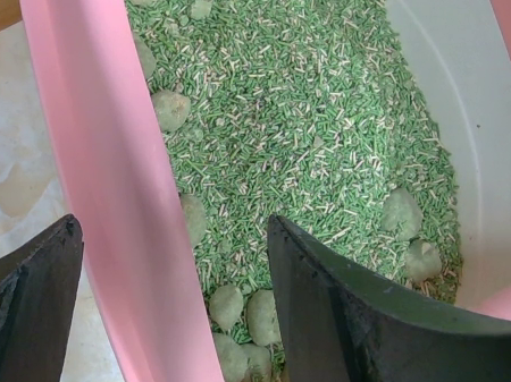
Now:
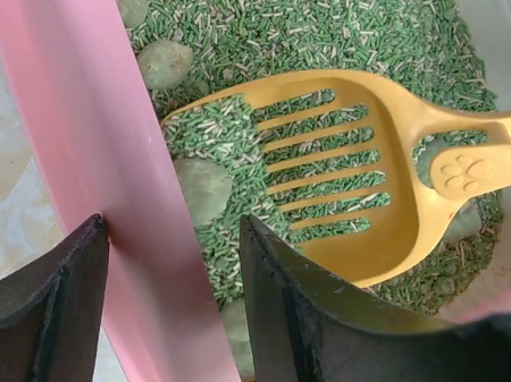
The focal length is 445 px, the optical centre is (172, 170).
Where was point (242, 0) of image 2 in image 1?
[233, 63]
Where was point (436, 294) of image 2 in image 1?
hidden
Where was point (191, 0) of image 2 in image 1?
[191, 61]
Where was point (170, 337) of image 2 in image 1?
[163, 312]
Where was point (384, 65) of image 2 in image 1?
[350, 121]
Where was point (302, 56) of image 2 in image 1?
[281, 109]
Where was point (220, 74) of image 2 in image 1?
[214, 122]
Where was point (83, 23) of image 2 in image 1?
[112, 63]
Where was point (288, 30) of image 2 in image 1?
[270, 88]
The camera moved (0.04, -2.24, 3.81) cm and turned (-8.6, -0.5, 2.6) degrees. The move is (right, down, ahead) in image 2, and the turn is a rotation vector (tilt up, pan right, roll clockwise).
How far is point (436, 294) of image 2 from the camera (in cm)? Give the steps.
Same point in image 1: hidden, so can't triangulate
Depth ≈ 28.6 cm
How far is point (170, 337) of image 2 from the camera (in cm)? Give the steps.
Same point in image 1: (163, 312)
Lens distortion: small
Without the rotation = (163, 312) rotated by (8.6, 0.5, -2.6) degrees = (172, 241)
Shift in y = 241 − 337 = -96 px
Pixels from centre = 241 − 170 = 71 px
Depth = (focal length × move down − pixels from centre × move ahead) / shift = (445 × (-2.24) − 71 × 3.81) / (-96) = (-996.8 − 270.51) / (-96) = -1267.31 / (-96) = 13.2 cm
